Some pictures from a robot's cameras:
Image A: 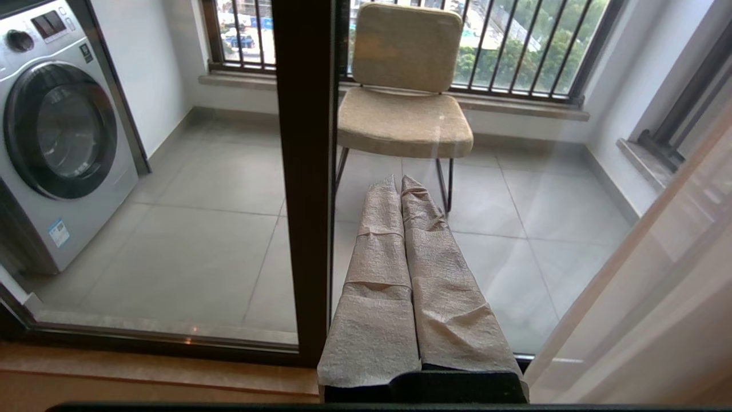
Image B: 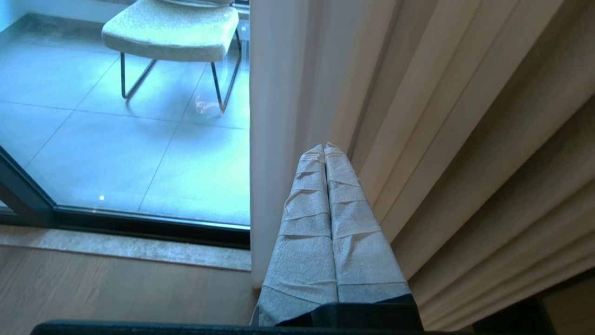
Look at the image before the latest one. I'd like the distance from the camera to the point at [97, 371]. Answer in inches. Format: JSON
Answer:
{"result_in": 42}
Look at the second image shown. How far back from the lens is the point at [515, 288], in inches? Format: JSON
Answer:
{"result_in": 23}
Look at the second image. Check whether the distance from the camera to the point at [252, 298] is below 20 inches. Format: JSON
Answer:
{"result": false}
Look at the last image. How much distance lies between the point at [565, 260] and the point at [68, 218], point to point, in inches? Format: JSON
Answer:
{"result_in": 58}
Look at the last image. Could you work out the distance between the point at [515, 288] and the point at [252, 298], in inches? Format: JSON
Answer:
{"result_in": 32}
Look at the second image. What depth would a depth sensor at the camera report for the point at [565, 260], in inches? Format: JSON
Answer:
{"result_in": 19}
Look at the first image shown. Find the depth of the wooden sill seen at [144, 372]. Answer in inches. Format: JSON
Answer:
{"result_in": 43}
